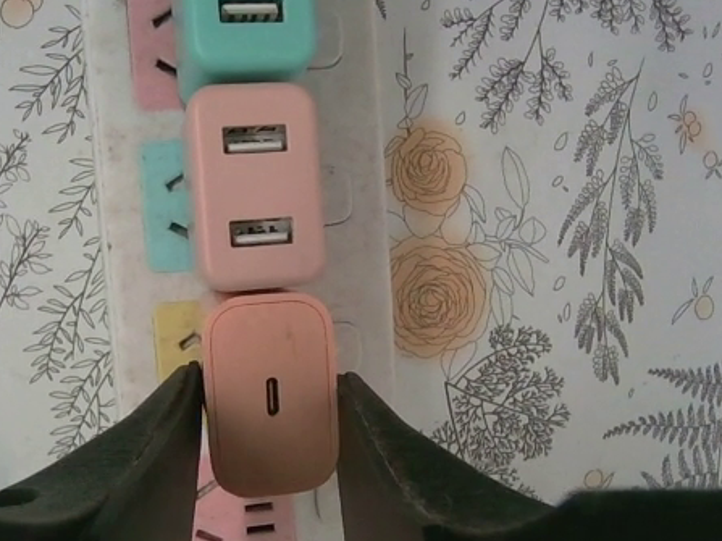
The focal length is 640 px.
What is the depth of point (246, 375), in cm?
13.0
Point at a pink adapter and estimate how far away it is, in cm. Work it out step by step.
Pixel: (254, 184)
Endpoints: (246, 84), (263, 290)
Apparent size = sqrt((263 - 246)^2 + (290 - 84)^2) = 207 px
True size ≈ 4.0 cm
Depth = focal length * true size / apparent size = 640 * 4.0 / 207 = 12.4 cm
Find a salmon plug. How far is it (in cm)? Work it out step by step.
Pixel: (270, 351)
Endpoints: (265, 292), (277, 494)
Apparent size = sqrt((277 - 265)^2 + (494 - 292)^2) = 202 px
True size ≈ 4.2 cm
Depth = focal length * true size / apparent size = 640 * 4.2 / 202 = 13.3 cm
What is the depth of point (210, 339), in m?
0.128
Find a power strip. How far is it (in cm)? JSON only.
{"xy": [361, 160], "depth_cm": 17.3}
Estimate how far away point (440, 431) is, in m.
0.215
